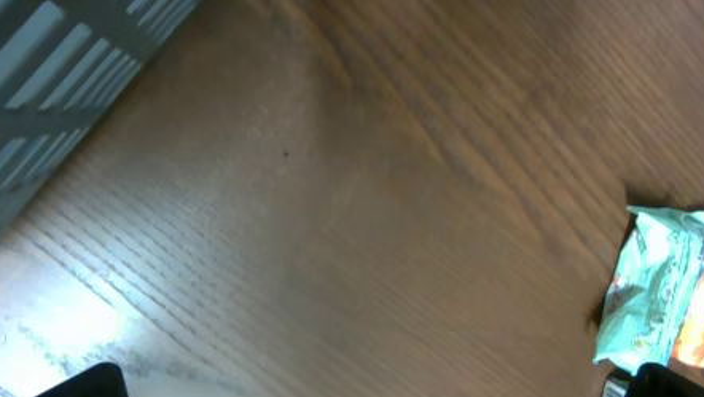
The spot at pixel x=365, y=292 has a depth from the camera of 12 inches.
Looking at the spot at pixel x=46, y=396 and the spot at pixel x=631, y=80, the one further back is the spot at pixel x=631, y=80.
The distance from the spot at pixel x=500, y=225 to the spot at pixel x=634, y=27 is 6 inches.
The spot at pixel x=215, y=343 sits 12 inches from the camera.
